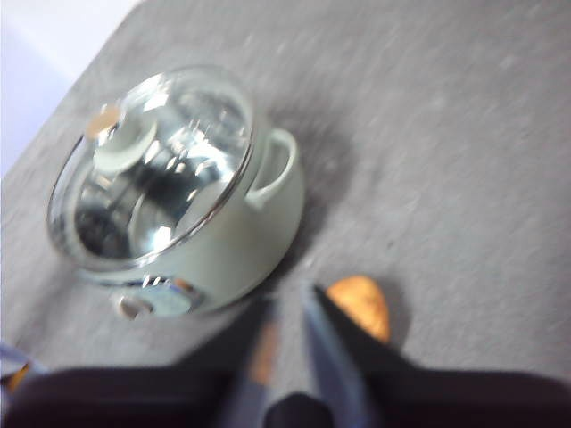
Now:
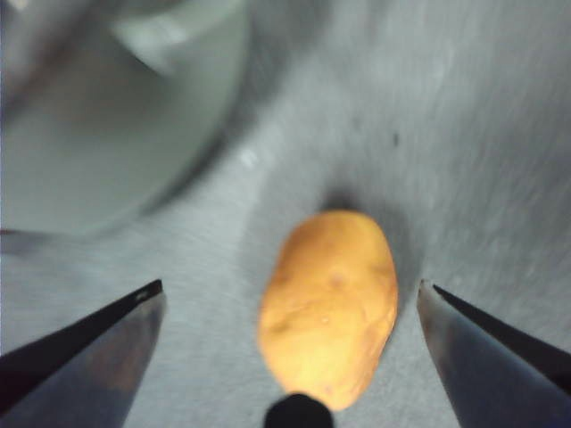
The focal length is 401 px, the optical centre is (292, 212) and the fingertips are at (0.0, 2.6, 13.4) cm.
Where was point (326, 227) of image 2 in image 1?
[342, 281]
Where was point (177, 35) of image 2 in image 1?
[268, 195]
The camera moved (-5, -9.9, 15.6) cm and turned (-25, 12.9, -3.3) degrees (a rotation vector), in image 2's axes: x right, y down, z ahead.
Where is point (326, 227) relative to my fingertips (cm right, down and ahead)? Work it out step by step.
Same point in image 1: (342, 281)
Lens distortion: small
With the camera's turn undone = (342, 281) rotated by (25, -12.9, 3.3) degrees = (251, 102)
Shift in y = 102 - 227 = -125 px
Pixels from centre = 102 - 212 = -110 px
Depth = (focal length × move down - pixels from centre × move ahead) / shift = (401 × (-9.9) - (-110) × 15.6) / (-125) = (-3969.9 - (-1716)) / (-125) = -2253.9 / (-125) = 18.0 cm
Right of the camera = (x - centre x) × depth / focal length = (326 - 292) × 18.0 / 401 = 1.5 cm
Down from the camera = (y - centre y) × depth / focal length = (227 - 212) × 18.0 / 401 = 0.7 cm
Offset = (right, down, depth) - fingertips = (1.5, 0.7, 18.0) - (0.0, 2.6, 13.4) = (1.5, -1.9, 4.6) cm
Between the fingers? no
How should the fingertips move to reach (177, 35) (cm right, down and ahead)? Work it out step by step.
Same point in image 1: (268, 195)
Lens distortion: small
With the camera's turn undone = (268, 195) rotated by (25, -12.9, 3.3) degrees = (171, -7)
Shift in y = -7 - 35 = -42 px
Pixels from centre = -7 - 212 = -219 px
Depth = (focal length × move down - pixels from centre × move ahead) / shift = (401 × (-9.9) - (-219) × 15.6) / (-42) = (-3969.9 - (-3416.4)) / (-42) = -553.5 / (-42) = 13.2 cm
Right of the camera = (x - centre x) × depth / focal length = (177 - 292) × 13.2 / 401 = -3.8 cm
Down from the camera = (y - centre y) × depth / focal length = (35 - 212) × 13.2 / 401 = -5.8 cm
Offset = (right, down, depth) - fingertips = (-3.8, -5.8, 13.2) - (0.0, 2.6, 13.4) = (-3.8, -8.4, -0.2) cm
Between the fingers? no
